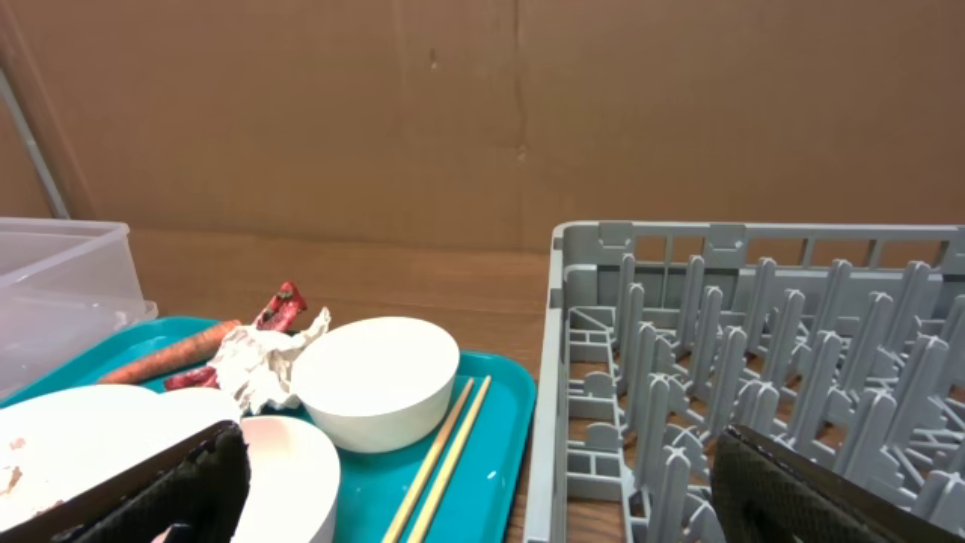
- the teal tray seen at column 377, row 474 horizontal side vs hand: left
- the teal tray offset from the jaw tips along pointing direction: 16 centimetres
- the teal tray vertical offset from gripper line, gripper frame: down: 18 centimetres
